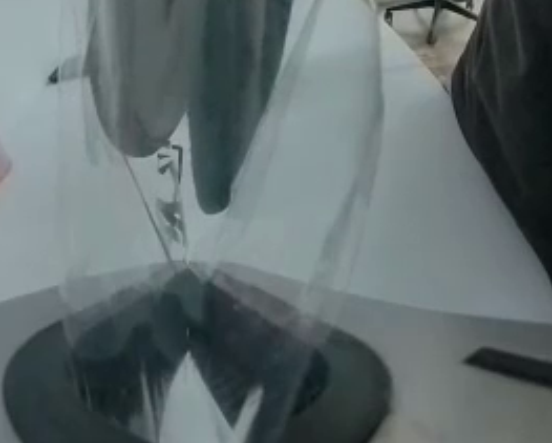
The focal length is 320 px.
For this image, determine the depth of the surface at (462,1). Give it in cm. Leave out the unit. 162.4
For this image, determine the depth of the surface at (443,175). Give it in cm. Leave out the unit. 27.3
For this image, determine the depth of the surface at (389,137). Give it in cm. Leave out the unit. 30.2
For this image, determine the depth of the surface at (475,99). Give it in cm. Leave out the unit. 25.2
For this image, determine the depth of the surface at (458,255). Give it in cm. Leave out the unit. 23.9
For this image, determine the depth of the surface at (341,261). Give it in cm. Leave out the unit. 22.2
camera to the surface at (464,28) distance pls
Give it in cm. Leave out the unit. 168.4
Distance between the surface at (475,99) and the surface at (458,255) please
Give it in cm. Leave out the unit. 12.8
